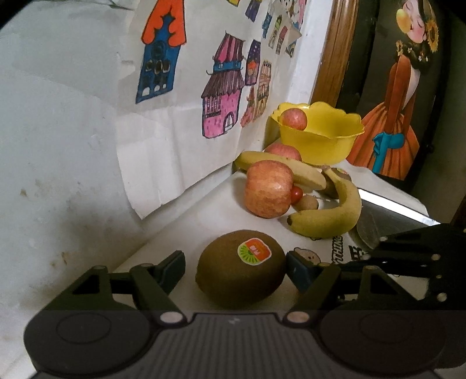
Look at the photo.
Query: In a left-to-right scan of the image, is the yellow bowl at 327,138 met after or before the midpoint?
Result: After.
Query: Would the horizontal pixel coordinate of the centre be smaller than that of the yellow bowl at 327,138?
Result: Yes.
